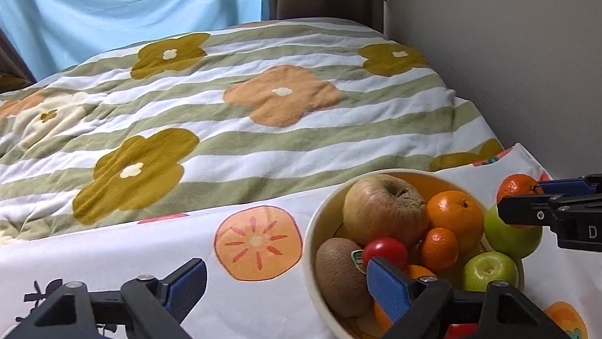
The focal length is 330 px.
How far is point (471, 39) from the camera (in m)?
0.841
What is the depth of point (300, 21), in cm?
112.0
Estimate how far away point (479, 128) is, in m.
0.648
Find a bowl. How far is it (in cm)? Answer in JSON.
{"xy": [359, 333], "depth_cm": 22.6}
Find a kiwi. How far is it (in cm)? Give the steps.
Position in the image: (342, 284)
Opposite edges: (333, 237), (350, 317)
Apparent size = sqrt((350 - 333)**2 + (317 - 237)**2) = 82 px
Physical size ~ 6.2 cm
Distance = focal length * physical size / apparent size = 330 * 6.2 / 82 = 25.0 cm
